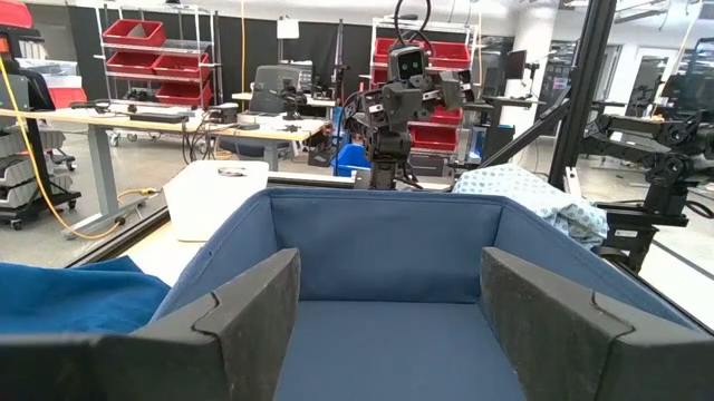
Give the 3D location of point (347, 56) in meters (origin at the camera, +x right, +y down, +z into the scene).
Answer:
(-0.155, -1.834, 4.476)

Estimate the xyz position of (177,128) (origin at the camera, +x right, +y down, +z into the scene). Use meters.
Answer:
(-1.012, -0.418, 1.998)

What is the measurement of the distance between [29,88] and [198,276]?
263.8 cm

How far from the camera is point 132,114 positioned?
215.5 cm

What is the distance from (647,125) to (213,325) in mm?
966

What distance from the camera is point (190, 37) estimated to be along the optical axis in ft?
14.602

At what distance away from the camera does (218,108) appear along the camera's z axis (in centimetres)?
221.3

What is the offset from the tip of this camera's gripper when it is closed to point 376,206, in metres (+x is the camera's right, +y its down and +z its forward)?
(0.008, -0.016, 0.277)

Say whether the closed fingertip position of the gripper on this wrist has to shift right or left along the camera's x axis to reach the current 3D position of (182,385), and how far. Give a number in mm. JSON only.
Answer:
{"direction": "left", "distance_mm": 34}

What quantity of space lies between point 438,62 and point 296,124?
6.619 ft

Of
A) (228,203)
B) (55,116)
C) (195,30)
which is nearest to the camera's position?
(228,203)

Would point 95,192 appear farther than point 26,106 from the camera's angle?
Yes

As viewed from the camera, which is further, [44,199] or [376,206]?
[44,199]

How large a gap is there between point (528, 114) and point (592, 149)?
3455mm

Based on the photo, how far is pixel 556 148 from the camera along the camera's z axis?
74.6 centimetres

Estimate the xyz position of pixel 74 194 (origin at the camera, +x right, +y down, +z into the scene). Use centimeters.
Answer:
(-214.2, -6.9, 267.8)

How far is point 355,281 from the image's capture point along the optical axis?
15.86 inches

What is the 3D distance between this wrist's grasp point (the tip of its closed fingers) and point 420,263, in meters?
0.305

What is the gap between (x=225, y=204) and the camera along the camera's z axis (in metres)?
0.543

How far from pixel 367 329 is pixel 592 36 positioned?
2.227ft

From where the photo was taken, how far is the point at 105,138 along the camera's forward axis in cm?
243.3

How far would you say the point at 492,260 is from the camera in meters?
0.099

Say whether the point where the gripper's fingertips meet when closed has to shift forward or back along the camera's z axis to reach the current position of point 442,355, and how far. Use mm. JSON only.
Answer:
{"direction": "forward", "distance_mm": 236}

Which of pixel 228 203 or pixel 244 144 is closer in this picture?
pixel 228 203

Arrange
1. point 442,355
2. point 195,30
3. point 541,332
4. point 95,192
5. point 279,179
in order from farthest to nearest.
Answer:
point 195,30, point 95,192, point 279,179, point 442,355, point 541,332

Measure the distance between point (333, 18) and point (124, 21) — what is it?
2.435 metres

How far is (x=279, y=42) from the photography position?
4.508 meters
